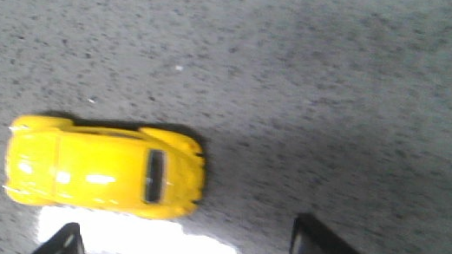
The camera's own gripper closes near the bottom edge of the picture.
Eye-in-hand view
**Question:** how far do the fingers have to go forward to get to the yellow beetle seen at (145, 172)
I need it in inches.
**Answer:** 4

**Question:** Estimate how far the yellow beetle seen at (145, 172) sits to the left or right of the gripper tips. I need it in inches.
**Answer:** 1 to the left

